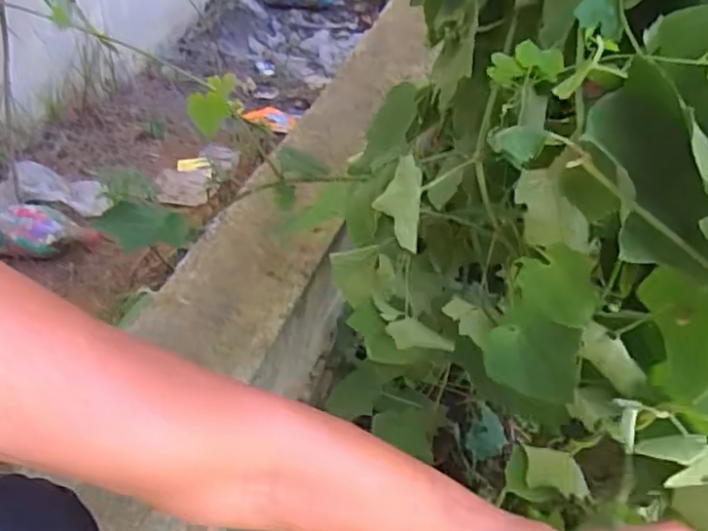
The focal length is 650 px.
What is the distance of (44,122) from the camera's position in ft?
4.503

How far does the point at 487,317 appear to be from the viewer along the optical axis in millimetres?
468

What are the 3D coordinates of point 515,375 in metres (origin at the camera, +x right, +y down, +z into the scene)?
(0.110, 0.075, 0.440)

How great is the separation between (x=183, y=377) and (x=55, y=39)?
1299 millimetres

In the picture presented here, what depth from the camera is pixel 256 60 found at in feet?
5.961

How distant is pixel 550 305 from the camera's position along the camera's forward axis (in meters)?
0.403

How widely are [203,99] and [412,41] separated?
2.377ft

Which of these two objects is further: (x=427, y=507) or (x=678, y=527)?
(x=678, y=527)

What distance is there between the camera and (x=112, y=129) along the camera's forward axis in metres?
1.434

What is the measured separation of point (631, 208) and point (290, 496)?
0.220 meters

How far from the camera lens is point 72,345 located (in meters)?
0.242

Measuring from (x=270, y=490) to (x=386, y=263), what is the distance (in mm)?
424

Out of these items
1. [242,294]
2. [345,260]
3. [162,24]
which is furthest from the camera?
[162,24]

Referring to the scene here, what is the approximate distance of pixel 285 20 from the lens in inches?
75.90

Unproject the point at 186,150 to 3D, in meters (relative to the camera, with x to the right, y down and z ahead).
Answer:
(-0.367, -0.252, 1.437)

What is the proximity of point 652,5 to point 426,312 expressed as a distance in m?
0.354

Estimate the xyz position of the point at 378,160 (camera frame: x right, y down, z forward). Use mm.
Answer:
(19, -83, 518)

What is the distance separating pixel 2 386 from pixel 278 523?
157 millimetres

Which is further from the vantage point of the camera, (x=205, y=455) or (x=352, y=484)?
(x=352, y=484)

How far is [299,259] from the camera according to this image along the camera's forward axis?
0.915m

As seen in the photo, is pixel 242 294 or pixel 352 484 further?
pixel 242 294

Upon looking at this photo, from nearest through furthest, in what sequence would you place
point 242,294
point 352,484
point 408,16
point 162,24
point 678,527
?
point 352,484
point 678,527
point 242,294
point 408,16
point 162,24

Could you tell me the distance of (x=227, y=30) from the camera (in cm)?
187.0
